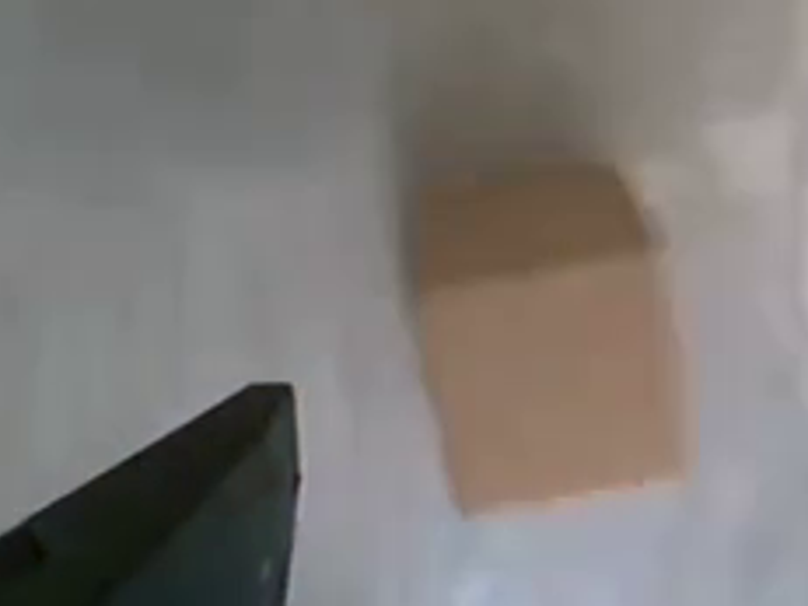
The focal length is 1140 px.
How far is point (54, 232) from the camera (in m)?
0.149
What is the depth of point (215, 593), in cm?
8.3
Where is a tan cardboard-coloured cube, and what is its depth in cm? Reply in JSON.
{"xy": [540, 292], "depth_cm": 12.5}
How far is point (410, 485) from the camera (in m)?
0.168
